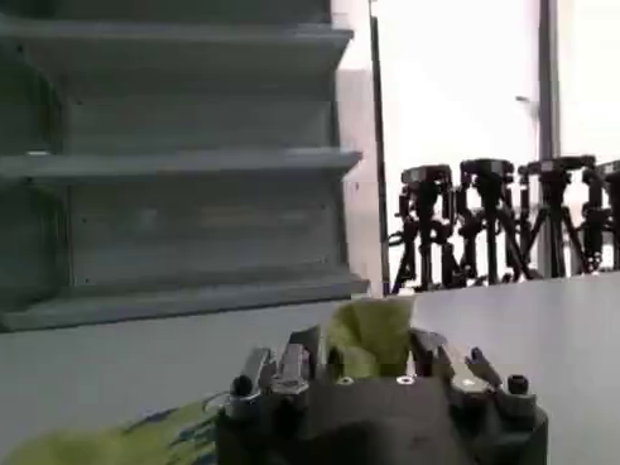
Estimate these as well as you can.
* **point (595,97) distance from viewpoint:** 1.94 metres
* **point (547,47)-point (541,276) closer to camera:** Point (541,276)
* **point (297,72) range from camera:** 1.41 metres
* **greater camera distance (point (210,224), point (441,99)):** Point (441,99)
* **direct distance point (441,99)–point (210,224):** 1.11 metres
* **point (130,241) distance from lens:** 1.41 metres
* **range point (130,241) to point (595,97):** 2.17 metres
